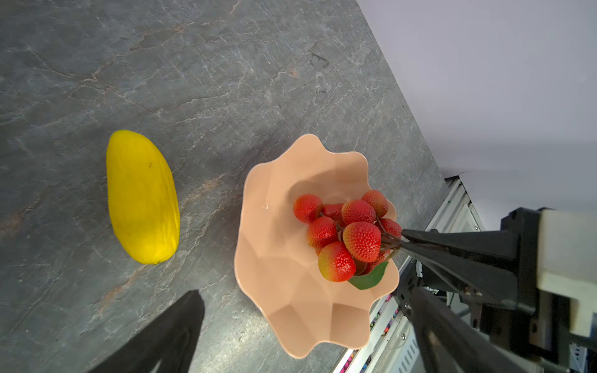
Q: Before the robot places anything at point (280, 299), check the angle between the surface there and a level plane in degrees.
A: 42
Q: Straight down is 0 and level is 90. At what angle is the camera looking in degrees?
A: 31
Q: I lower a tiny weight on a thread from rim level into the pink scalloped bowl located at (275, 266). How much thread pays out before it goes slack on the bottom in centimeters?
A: 6.1
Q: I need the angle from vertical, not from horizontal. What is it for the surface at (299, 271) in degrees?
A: 73
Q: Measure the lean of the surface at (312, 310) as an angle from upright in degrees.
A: 50
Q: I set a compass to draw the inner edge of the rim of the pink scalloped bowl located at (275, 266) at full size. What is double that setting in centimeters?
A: 23.3
